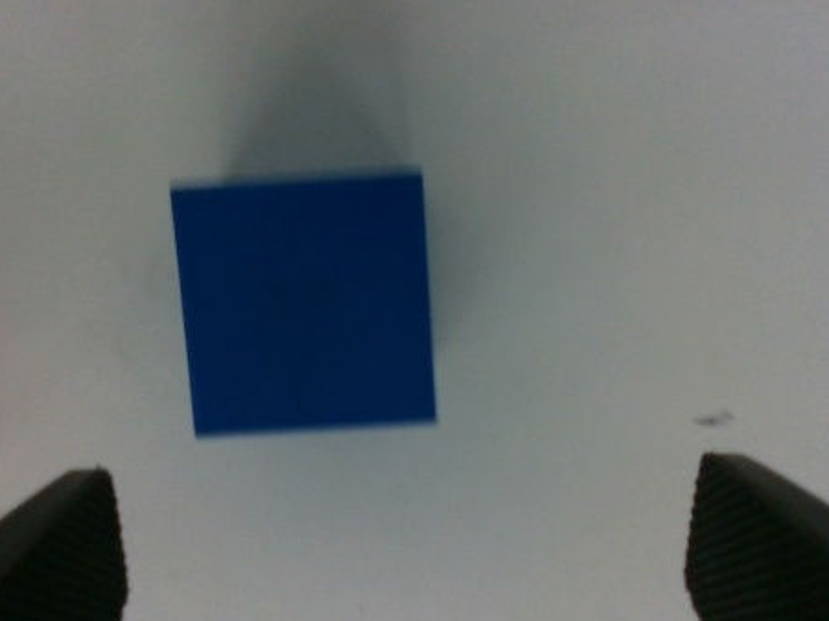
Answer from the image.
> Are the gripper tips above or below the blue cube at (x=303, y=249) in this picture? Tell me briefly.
The gripper tips appear below the blue cube at (x=303, y=249) in the picture.
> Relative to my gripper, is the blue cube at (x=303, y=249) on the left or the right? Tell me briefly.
The blue cube at (x=303, y=249) lies to the gripper's left.
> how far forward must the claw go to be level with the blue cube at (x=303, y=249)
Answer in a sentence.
The forward offset of the blue cube at (x=303, y=249) from the gripper's fingertips along the approach axis is 57 mm.
